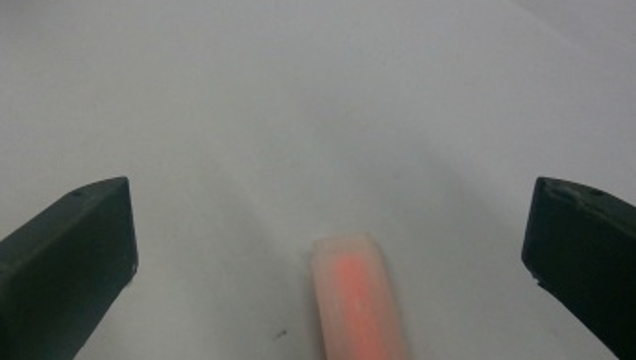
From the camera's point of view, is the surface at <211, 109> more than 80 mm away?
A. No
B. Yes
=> B.
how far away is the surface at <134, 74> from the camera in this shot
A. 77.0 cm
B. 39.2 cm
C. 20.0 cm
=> C.
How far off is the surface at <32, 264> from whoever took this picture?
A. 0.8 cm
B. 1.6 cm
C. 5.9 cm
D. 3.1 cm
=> C.
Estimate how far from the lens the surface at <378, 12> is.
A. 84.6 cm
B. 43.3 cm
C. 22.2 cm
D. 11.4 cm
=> C.
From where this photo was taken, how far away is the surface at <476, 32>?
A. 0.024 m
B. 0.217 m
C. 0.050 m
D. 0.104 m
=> B.
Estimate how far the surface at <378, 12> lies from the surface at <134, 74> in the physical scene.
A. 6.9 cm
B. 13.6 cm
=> B.
